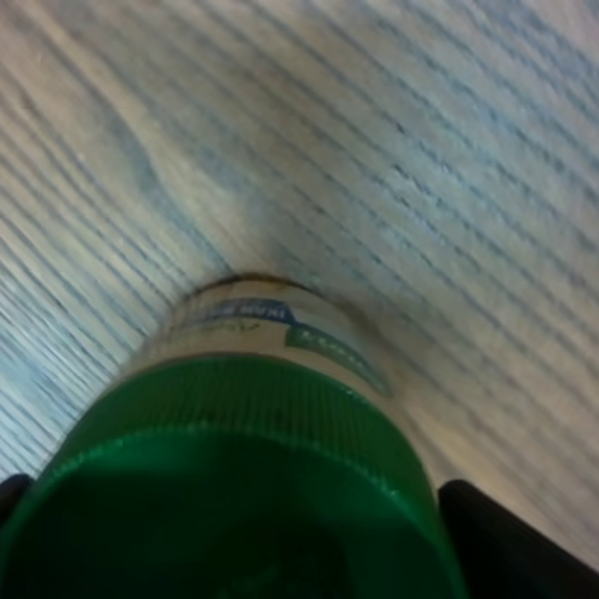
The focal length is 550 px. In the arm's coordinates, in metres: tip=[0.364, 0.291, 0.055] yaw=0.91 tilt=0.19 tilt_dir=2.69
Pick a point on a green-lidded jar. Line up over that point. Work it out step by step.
Green-lidded jar: at (230, 496)
Going straight down, the gripper lands at: (263, 378)
Error right in the picture ~ -0.001 m
Error up in the picture ~ 0.018 m (as if seen from straight overhead; perspective puts the point's pixel below the landing spot)
Picture right, in the arm's axes = (cos(yaw), sin(yaw)) = (cos(0.91), sin(0.91)) = (0.614, 0.790)
Picture up, in the arm's axes = (-sin(yaw), cos(yaw)) = (-0.790, 0.614)
Move = error right * picture right + error up * picture up = -0.001 * (0.614, 0.790) + 0.018 * (-0.790, 0.614) = (-0.015, 0.010) m
Target = tip + move = (0.364, 0.291) + (-0.015, 0.010) = (0.349, 0.301) m
Length of the move = sqrt((-0.015)**2 + 0.010**2) = 0.018 m
Lined up before moving (within 0.02 m)? 0.018 < 0.02, so yes
